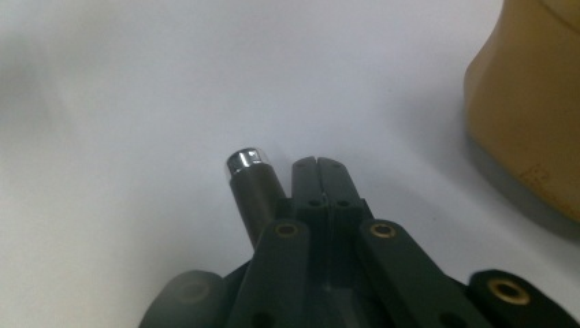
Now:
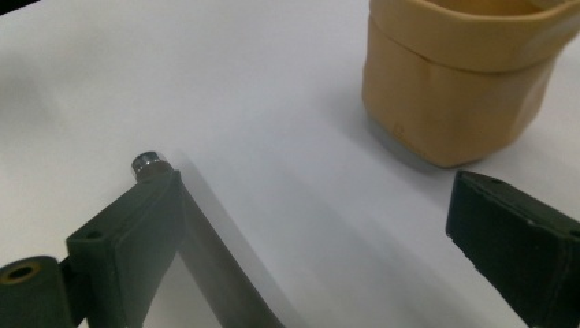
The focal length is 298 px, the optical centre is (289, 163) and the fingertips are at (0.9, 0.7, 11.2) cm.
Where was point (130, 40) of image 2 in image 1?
[146, 18]
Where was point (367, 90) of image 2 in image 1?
[480, 107]
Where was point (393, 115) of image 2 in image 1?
[531, 154]
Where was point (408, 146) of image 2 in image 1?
[546, 199]
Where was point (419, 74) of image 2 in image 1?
out of view
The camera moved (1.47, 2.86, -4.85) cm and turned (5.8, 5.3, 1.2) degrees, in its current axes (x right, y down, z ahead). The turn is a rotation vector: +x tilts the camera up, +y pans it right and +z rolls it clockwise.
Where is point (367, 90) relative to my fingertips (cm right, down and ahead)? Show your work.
Match in image 1: (480, 107)
Lens distortion: small
With the camera's turn undone = (480, 107) rotated by (-5.8, -5.3, -1.2) degrees = (440, 136)
Parallax in x = 440 - 367 = 73 px
Pixels from centre = 440 - 289 = 151 px
Depth = (focal length · move right - pixels from centre · move ahead) / parallax = (298 · 1.47 - 151 · (-4.85)) / 73 = (438.06 - (-732.35)) / 73 = 1170.41 / 73 = 16.0 cm
Right of the camera = (x - centre x) · depth / focal length = (367 - 289) · 16.0 / 298 = 4.2 cm
Down from the camera = (y - centre y) · depth / focal length = (90 - 163) · 16.0 / 298 = -3.9 cm
From the fingertips = (right, down, depth) - fingertips = (4.2, -3.9, 16.0) - (0.9, 0.7, 11.2) = (3.3, -4.6, 4.8) cm
Between the fingers? no
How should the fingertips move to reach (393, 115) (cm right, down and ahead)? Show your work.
Match in image 1: (531, 154)
Lens distortion: small
With the camera's turn undone = (531, 154) rotated by (-5.8, -5.3, -1.2) degrees = (489, 179)
Parallax in x = 489 - 393 = 96 px
Pixels from centre = 489 - 289 = 200 px
Depth = (focal length · move right - pixels from centre · move ahead) / parallax = (298 · 1.47 - 200 · (-4.85)) / 96 = (438.06 - (-970)) / 96 = 1408.06 / 96 = 14.7 cm
Right of the camera = (x - centre x) · depth / focal length = (393 - 289) · 14.7 / 298 = 5.1 cm
Down from the camera = (y - centre y) · depth / focal length = (115 - 163) · 14.7 / 298 = -2.4 cm
From the fingertips = (right, down, depth) - fingertips = (5.1, -2.4, 14.7) - (0.9, 0.7, 11.2) = (4.2, -3.1, 3.5) cm
Between the fingers? no
